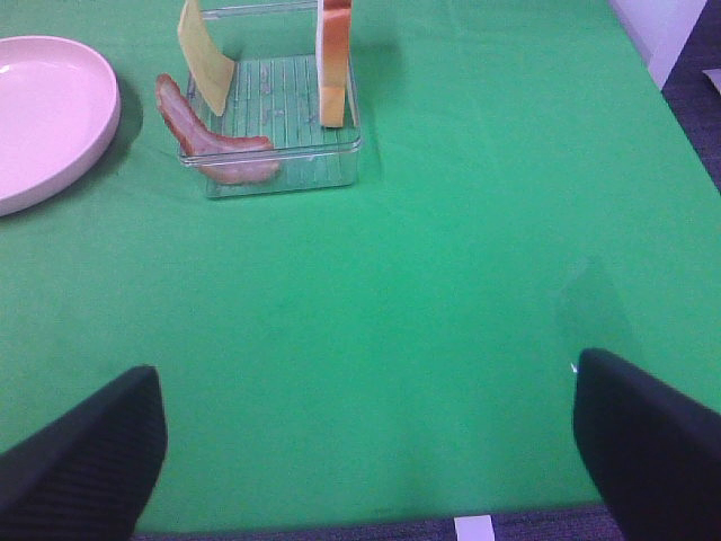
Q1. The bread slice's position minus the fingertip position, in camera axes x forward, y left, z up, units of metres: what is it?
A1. (0.299, 0.020, 0.181)

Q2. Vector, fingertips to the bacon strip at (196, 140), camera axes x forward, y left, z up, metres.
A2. (0.298, 0.121, 0.112)

